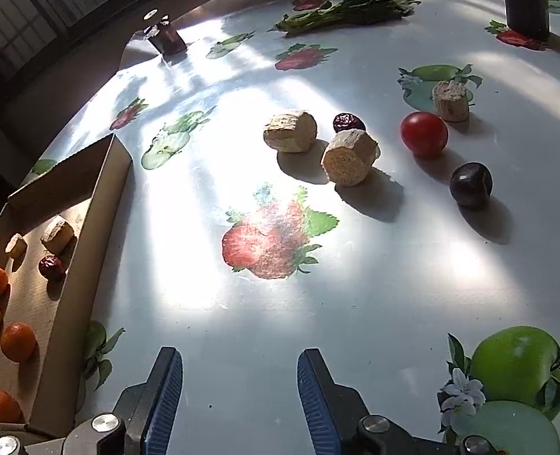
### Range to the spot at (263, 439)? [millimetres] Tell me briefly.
Measured from the camera, the spot at (263, 439) is 137 millimetres away.

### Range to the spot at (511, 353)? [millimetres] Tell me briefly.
Measured from the camera, the spot at (511, 353) is 124 millimetres away.

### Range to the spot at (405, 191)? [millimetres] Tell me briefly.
Measured from the camera, the spot at (405, 191) is 203 millimetres away.

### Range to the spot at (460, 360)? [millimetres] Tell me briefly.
Measured from the camera, the spot at (460, 360) is 132 millimetres away.

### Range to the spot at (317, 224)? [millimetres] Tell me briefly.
Measured from the camera, the spot at (317, 224) is 209 millimetres away.

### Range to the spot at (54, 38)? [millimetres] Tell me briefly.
Measured from the camera, the spot at (54, 38) is 1371 millimetres away.

